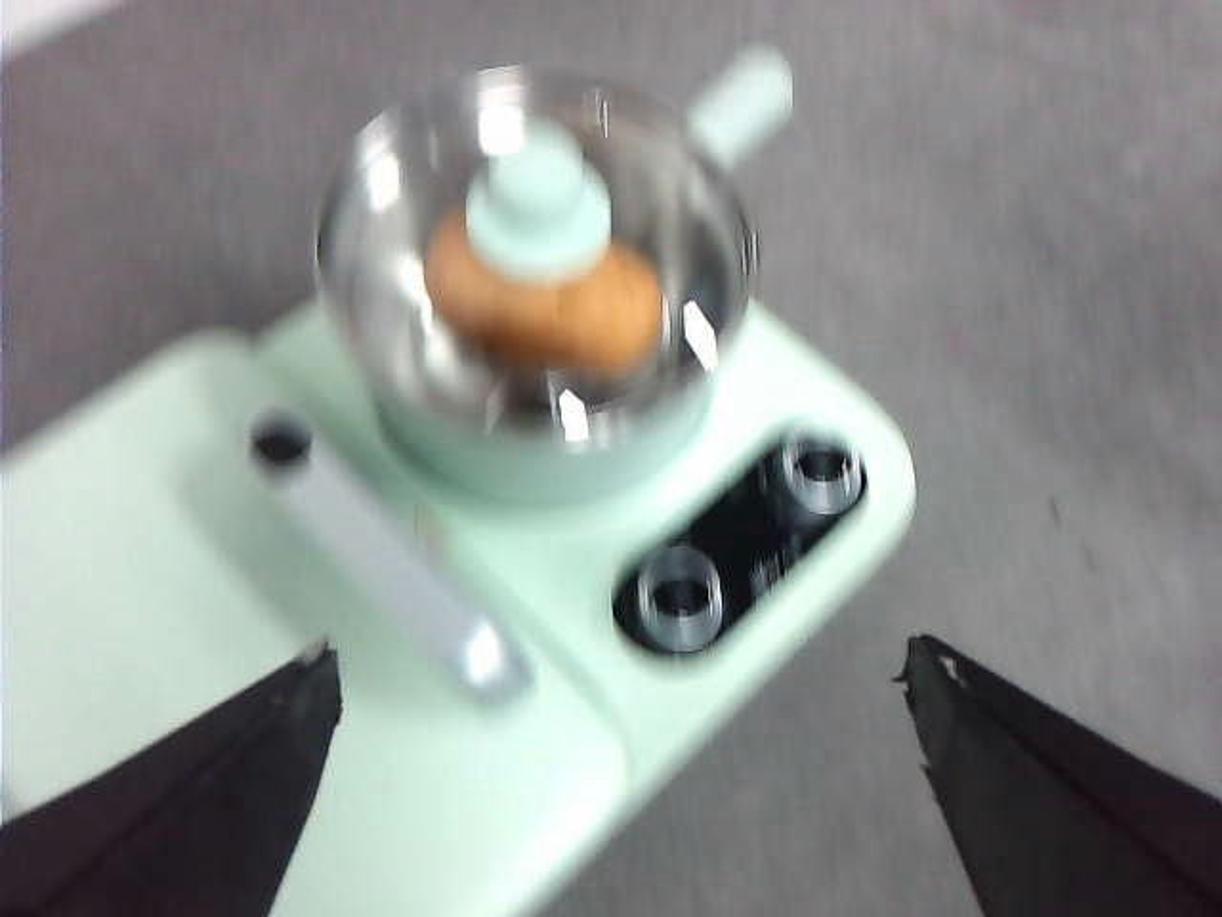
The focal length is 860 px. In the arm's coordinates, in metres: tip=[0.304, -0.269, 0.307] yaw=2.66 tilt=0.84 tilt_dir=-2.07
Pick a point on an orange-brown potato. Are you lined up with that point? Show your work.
Orange-brown potato: pixel (545, 306)
Where the gripper would land if it went straight down: (621, 811)
Gap right in the picture ≈ -0.027 m
Gap up in the picture ≈ 0.162 m
Picture right, in the arm's axes = (cos(yaw), sin(yaw)) = (cos(2.66), sin(2.66)) = (-0.886, 0.463)
Picture up, in the arm's axes = (-sin(yaw), cos(yaw)) = (-0.463, -0.886)
Move = gap right × picture right + gap up × picture up = -0.027 × (-0.886, 0.463) + 0.162 × (-0.463, -0.886) = (-0.051, -0.156) m
New position = tip + move = (0.304, -0.269) + (-0.051, -0.156) = (0.253, -0.425) m
Distance to move = √((-0.051)² + (-0.156)²) = 0.164 m
Lined up (within 0.02 m)? 0.164 ≥ 0.02, so no
